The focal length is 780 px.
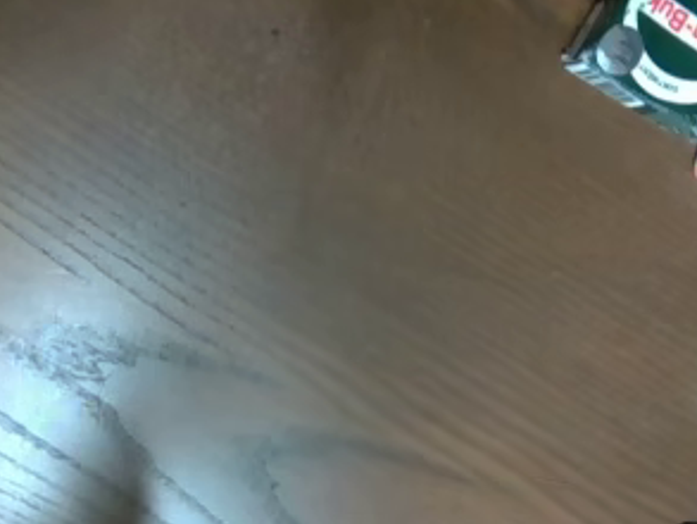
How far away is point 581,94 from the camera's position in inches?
12.95

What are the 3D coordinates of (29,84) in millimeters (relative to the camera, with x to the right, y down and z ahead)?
(-127, -70, 299)

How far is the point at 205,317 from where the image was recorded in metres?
0.33

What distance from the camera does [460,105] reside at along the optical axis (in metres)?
0.32

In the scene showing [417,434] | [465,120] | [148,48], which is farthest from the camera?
[417,434]

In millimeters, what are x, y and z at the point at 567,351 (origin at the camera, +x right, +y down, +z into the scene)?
(95, 40, 348)

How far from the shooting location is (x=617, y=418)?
357 millimetres

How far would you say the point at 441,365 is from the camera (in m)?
0.34

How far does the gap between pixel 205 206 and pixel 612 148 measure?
0.17 m

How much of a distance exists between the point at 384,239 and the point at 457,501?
0.13 meters

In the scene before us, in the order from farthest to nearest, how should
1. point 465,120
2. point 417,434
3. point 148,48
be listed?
1. point 417,434
2. point 465,120
3. point 148,48

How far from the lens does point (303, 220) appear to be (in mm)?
323

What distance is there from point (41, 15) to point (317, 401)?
19.5 cm

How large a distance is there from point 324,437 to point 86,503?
0.365 ft

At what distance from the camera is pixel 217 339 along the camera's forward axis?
0.33m

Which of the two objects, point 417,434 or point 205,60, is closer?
point 205,60

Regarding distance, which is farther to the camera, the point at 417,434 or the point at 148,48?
the point at 417,434

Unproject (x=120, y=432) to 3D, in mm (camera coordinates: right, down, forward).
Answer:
(-101, 75, 329)

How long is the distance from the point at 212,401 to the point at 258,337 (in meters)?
0.04

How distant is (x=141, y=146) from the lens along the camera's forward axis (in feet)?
1.01

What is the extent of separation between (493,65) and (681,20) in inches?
2.72

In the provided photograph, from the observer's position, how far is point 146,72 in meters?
0.30

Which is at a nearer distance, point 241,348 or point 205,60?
point 205,60
